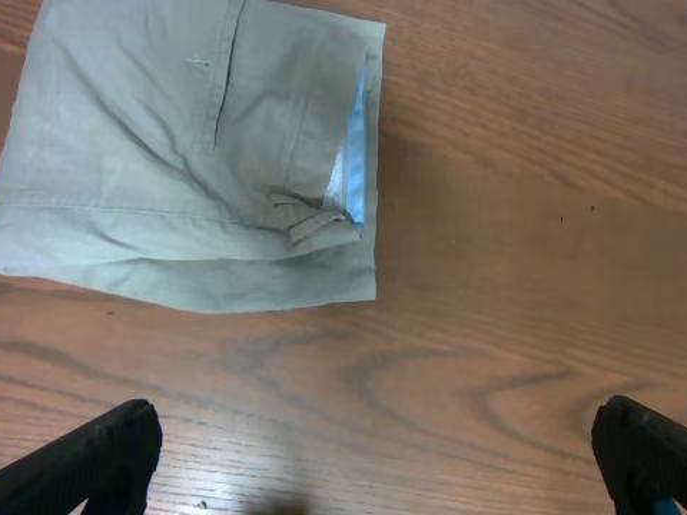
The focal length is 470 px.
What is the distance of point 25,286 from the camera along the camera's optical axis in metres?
0.374

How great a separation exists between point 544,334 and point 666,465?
0.378 meters

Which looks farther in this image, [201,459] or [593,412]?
[593,412]

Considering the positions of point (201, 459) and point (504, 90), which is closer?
point (201, 459)

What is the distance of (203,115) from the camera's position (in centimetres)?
38.8

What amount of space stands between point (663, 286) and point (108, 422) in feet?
1.684

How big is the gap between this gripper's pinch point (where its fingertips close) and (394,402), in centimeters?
31.2

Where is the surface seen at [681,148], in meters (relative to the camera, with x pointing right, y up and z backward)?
(0.371, 0.120, -0.478)

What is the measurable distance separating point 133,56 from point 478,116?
0.310 metres

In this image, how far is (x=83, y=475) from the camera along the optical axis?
75 mm

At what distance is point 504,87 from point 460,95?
1.99 inches

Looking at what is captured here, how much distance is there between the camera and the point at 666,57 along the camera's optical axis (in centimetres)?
49.9

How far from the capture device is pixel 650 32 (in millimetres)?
502

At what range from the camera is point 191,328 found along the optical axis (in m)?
0.384

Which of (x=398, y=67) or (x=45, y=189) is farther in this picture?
(x=398, y=67)

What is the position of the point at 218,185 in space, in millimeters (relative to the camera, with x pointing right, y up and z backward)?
(-99, 58, -381)

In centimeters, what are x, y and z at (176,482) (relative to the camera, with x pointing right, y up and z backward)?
(-12.6, -17.2, -36.2)

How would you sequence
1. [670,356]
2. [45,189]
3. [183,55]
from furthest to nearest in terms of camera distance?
[670,356]
[183,55]
[45,189]

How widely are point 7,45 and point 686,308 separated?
2.196 feet

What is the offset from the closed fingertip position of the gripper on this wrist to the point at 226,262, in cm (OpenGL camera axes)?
(-9.7, 3.0, -27.8)

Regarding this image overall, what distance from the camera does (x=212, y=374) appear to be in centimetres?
37.9

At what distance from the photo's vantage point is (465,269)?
16.61 inches

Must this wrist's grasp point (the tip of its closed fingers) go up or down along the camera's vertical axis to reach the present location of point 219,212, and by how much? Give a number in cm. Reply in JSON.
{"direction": "up", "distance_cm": 6.8}

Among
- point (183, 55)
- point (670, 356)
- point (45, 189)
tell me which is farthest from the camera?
point (670, 356)

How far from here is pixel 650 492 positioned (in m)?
0.078

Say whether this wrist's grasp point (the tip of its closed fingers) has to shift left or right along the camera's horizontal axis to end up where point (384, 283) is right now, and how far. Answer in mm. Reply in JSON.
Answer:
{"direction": "right", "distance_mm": 30}

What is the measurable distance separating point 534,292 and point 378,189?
17.6 cm
